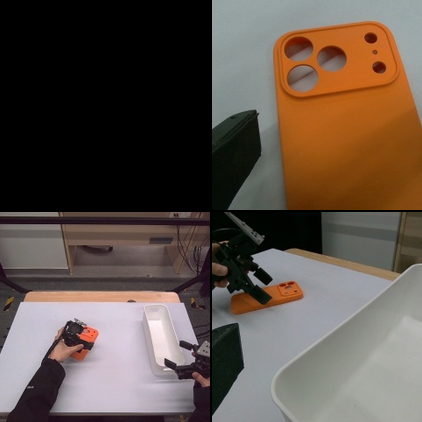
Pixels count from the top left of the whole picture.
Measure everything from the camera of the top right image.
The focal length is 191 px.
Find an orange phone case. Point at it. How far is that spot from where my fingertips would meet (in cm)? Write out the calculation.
Where the fingertips would meet: pixel (347, 117), depth ≈ 11.4 cm
Orange phone case: pixel (355, 127), depth ≈ 10.0 cm
Ahead = object depth − fingertip depth = 10.0 − 11.4 = -1.4 cm
Right of the fingertips ≈ 0.3 cm
Down from the fingertips ≈ 0.4 cm
Total distance = √(ahead² + right² + down²) = √((-1.4)² + 0.3² + 0.4²) = 1.5 cm
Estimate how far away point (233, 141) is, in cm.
6.9
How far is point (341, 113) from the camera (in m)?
0.102
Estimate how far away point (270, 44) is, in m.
0.128
